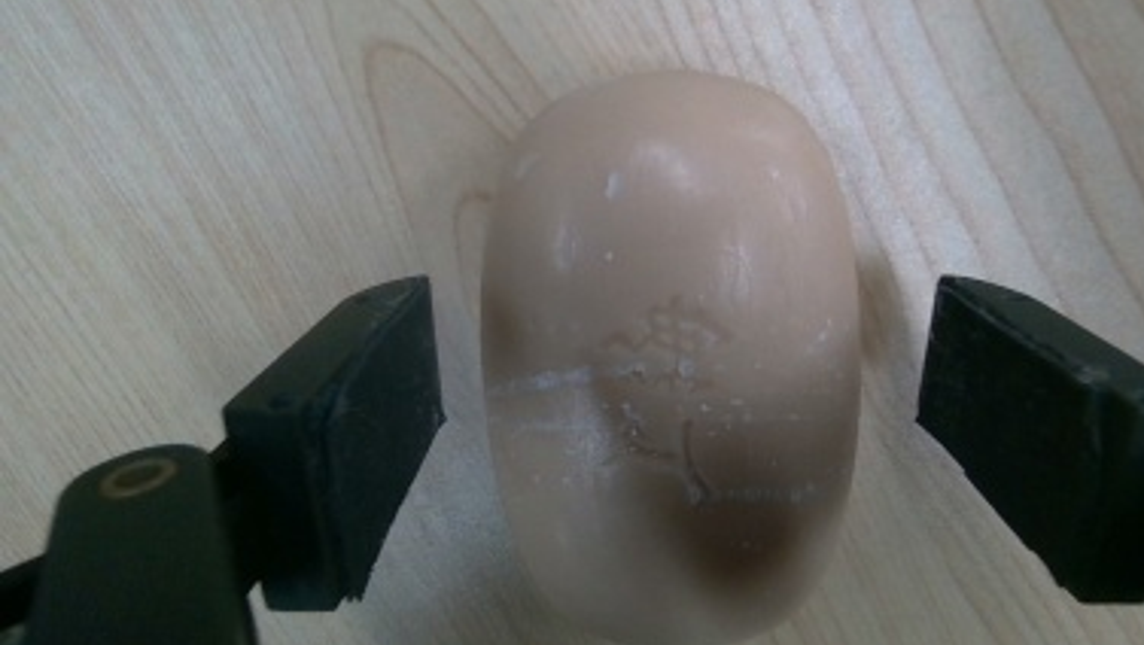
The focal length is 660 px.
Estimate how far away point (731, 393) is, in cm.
8.4
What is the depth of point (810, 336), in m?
0.09
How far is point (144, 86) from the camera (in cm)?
11.5
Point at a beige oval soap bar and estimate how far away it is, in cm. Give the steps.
Location: (670, 354)
Endpoints: (482, 360), (859, 360)
Size in pixels = 859 − 482 = 377 px
Real size ≈ 4.9 cm
Distance from the camera = focal length × real size ÷ size in pixels = 660 × 4.9 ÷ 377 = 8.6 cm
